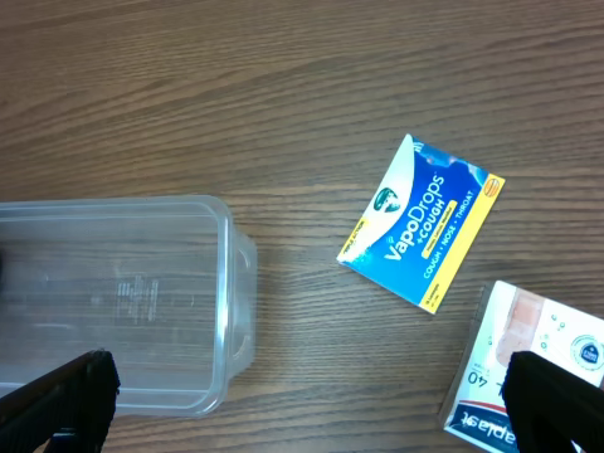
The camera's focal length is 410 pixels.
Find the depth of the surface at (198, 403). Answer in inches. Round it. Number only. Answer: 9
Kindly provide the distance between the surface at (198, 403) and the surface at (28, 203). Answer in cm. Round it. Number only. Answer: 18
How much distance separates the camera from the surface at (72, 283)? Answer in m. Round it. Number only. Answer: 0.38
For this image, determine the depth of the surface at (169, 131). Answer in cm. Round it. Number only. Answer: 39
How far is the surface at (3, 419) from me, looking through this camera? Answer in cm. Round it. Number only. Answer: 6
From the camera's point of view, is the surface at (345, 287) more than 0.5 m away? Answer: No
